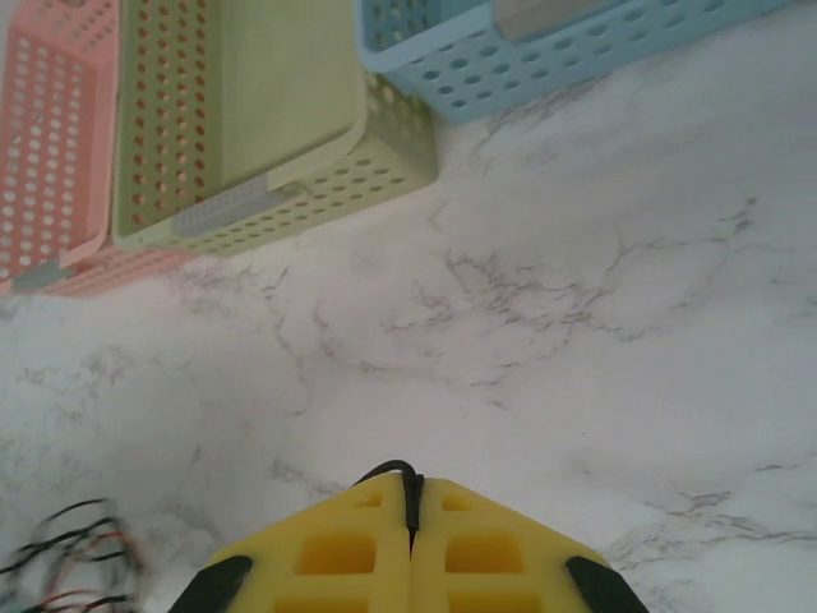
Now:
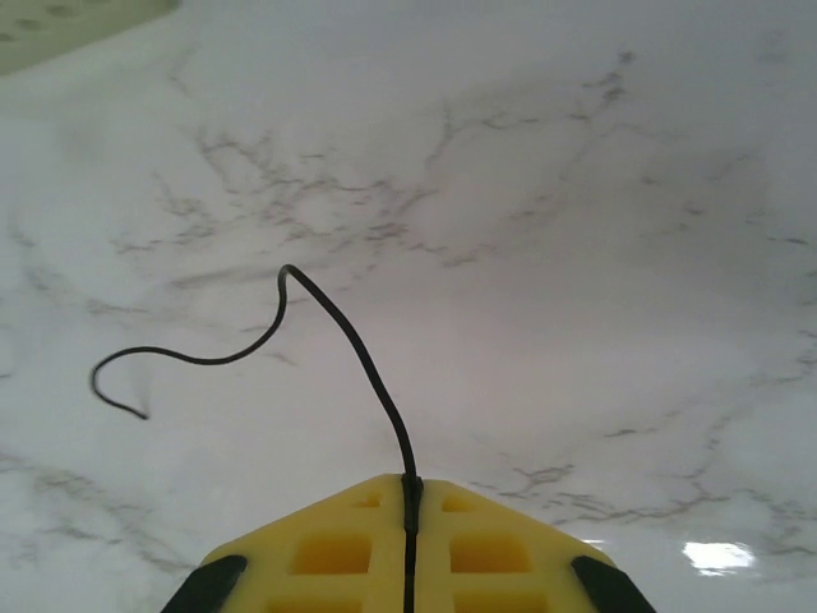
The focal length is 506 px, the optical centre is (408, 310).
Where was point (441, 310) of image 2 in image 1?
[618, 372]
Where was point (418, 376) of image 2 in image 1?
[601, 419]
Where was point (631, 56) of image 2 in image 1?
[755, 200]
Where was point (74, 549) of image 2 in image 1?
hidden
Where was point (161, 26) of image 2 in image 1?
[425, 191]
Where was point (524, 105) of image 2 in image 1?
[676, 233]
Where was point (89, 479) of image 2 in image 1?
hidden
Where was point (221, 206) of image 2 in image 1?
[459, 301]
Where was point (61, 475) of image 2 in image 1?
[330, 485]
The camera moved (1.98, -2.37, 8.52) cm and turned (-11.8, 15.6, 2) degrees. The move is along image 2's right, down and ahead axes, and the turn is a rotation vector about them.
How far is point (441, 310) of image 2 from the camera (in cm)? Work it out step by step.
Match in image 1: (618, 372)
Lens distortion: small
With the camera's turn undone = (618, 372) rotated by (11.8, -15.6, -2) degrees = (469, 262)
Parallax in y = 262 − 310 = -48 px
Pixels from centre = 262 − 310 = -48 px
Depth = (focal length × move down − pixels from centre × move ahead) ÷ parallax = (506 × (-2.37) − (-48) × 8.52) ÷ (-48) = (-1199.22 − (-408.96)) ÷ (-48) = -790.26 ÷ (-48) = 16.5 cm
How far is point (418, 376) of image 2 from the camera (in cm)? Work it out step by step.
Match in image 1: (601, 419)
Lens distortion: small
With the camera's turn undone = (601, 419) rotated by (11.8, -15.6, -2) degrees = (454, 305)
Parallax in y = 305 − 376 = -71 px
Pixels from centre = 305 − 310 = -5 px
Depth = (focal length × move down − pixels from centre × move ahead) ÷ parallax = (506 × (-2.37) − (-5) × 8.52) ÷ (-71) = (-1199.22 − (-42.6)) ÷ (-71) = -1156.62 ÷ (-71) = 16.3 cm
